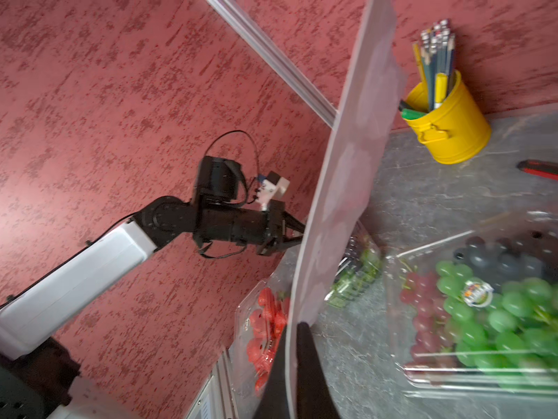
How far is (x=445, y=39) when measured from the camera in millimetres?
311

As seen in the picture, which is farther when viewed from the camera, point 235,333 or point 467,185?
point 235,333

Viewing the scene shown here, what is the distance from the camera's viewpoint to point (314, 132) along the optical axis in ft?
2.364

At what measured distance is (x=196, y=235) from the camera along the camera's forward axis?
374mm

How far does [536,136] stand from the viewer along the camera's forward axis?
0.311 meters

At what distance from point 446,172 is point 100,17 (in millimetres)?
755

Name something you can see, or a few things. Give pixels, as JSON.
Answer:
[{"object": "sticker sheet", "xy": [345, 182]}]

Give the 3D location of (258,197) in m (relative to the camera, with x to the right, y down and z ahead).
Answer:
(-0.036, -0.021, 0.448)

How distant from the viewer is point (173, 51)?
1.856ft

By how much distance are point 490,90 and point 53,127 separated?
0.839 metres

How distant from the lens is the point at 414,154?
0.481m

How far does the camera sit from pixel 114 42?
527 millimetres

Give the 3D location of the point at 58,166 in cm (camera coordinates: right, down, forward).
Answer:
(-46.9, -8.7, 52.8)

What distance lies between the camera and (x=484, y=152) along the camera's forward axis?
36.1cm

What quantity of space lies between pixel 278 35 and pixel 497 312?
25.15 inches

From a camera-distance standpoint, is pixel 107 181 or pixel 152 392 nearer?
pixel 107 181

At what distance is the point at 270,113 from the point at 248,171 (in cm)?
16.5
